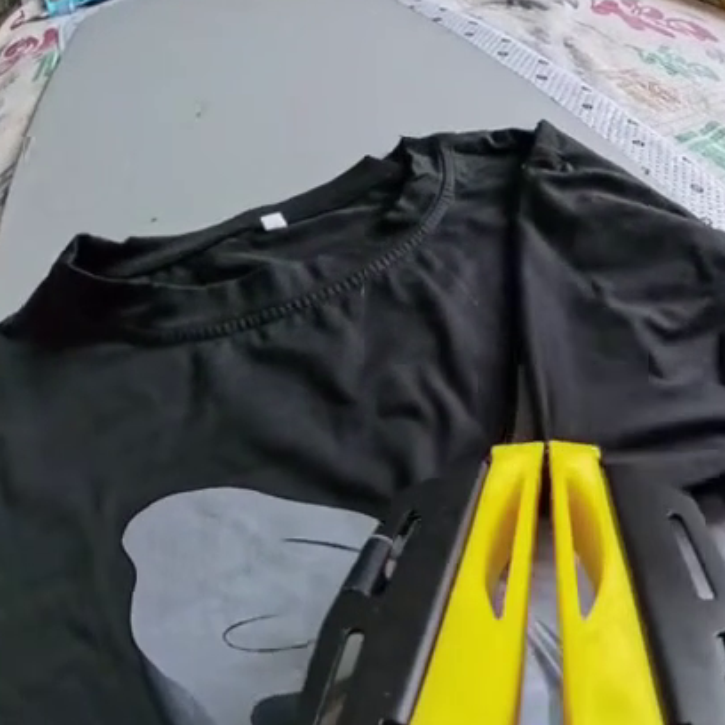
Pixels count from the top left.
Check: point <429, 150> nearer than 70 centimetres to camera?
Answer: Yes.
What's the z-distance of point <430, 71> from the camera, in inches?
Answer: 26.9 inches.
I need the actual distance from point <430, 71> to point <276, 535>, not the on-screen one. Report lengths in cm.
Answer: 66.7 centimetres.
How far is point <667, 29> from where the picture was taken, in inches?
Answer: 35.7 inches.
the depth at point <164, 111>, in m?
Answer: 0.696 metres.
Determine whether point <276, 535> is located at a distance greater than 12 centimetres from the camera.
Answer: Yes.
